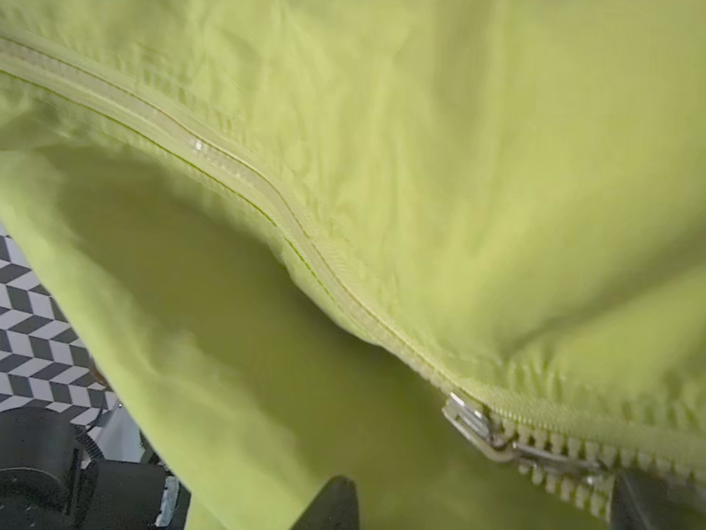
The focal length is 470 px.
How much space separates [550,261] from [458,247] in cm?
1.9

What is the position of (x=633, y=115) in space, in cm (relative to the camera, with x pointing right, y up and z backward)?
(4.4, 2.2, -6.4)

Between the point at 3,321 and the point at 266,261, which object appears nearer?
the point at 266,261

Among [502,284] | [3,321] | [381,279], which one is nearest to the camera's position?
[502,284]

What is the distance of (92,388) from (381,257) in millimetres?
703

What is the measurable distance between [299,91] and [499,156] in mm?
74

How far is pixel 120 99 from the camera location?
0.179 m

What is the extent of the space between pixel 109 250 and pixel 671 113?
0.527ft

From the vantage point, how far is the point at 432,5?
10.4cm

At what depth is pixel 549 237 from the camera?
73mm

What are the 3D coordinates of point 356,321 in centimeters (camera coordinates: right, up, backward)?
(0.3, -1.3, -11.8)

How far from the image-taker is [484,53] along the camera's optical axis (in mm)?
90

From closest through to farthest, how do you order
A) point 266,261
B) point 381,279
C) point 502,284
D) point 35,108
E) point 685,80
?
point 685,80 < point 502,284 < point 381,279 < point 266,261 < point 35,108

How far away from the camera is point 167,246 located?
167 millimetres

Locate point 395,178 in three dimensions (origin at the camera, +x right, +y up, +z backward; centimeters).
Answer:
(1.0, 1.8, -10.3)

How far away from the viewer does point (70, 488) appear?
391 millimetres

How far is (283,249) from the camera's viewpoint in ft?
0.483

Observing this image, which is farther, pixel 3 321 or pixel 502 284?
pixel 3 321

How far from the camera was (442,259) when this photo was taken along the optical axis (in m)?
0.092

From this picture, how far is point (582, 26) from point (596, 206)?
0.106 feet

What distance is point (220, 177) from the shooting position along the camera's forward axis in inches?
6.44

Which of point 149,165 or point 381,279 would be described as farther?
point 149,165

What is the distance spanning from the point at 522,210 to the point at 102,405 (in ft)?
2.471
